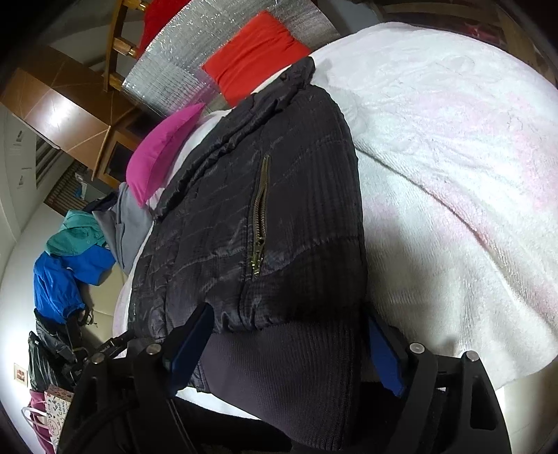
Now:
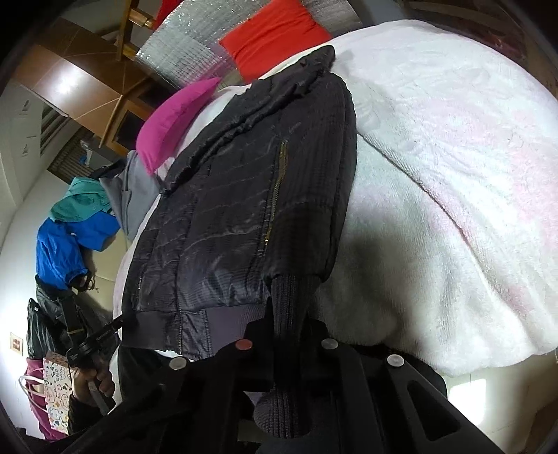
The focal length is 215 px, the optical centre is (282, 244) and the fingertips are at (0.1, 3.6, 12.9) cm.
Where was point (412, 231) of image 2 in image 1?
[420, 243]
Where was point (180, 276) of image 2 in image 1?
[168, 302]
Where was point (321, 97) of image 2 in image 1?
[304, 110]
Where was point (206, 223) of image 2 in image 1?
[192, 247]
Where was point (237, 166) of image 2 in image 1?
[222, 187]
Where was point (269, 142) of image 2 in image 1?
[251, 159]
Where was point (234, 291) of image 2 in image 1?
[227, 320]
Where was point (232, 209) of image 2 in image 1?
[215, 230]
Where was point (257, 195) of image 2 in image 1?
[237, 212]
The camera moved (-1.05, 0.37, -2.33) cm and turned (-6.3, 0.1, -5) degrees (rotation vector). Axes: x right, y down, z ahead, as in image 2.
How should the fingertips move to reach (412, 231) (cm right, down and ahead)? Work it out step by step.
Match in image 1: (420, 243)
Lens distortion: too large to triangulate
Estimated depth ≈ 12.5 cm
Right of the camera ≈ 8.7 cm
Down from the camera ≈ -0.9 cm
Offset = (right, down, depth) − fingertips = (8.7, -0.9, 12.5) − (0.1, 3.6, 12.9) = (8.6, -4.5, -0.4) cm
Between the fingers? no
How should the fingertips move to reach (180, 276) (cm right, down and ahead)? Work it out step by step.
Match in image 1: (168, 302)
Lens distortion: too large to triangulate
Estimated depth ≈ 23.9 cm
Right of the camera ≈ -12.5 cm
Down from the camera ≈ 4.0 cm
Offset = (right, down, depth) − fingertips = (-12.5, 4.0, 23.9) − (0.1, 3.6, 12.9) = (-12.6, 0.4, 11.0) cm
Between the fingers? no
